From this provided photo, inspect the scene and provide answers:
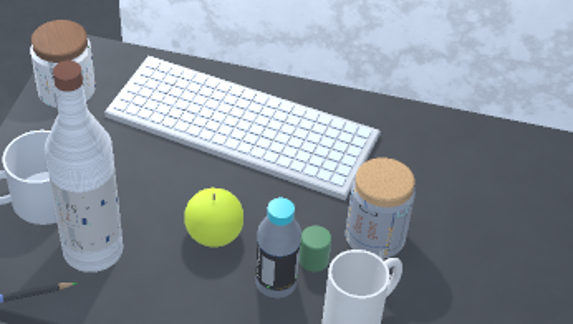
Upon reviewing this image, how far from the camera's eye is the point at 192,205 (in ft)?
4.20

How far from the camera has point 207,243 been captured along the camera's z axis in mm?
1286

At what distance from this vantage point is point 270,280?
124.3 centimetres

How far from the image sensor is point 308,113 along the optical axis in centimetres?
146.1

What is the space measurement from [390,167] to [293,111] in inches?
9.37

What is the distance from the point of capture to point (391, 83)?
184.3cm

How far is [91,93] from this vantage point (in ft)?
4.85

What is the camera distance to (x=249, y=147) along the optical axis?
1411mm

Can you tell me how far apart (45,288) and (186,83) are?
389 millimetres

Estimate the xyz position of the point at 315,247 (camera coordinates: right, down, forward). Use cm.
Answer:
(3.4, 10.2, 126.4)

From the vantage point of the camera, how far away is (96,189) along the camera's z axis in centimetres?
117.5

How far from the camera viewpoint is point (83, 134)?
112.9 cm

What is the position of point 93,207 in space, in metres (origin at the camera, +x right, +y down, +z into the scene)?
(-0.221, 0.052, 1.193)

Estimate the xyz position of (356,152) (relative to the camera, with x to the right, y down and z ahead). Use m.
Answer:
(0.093, -0.012, 1.413)
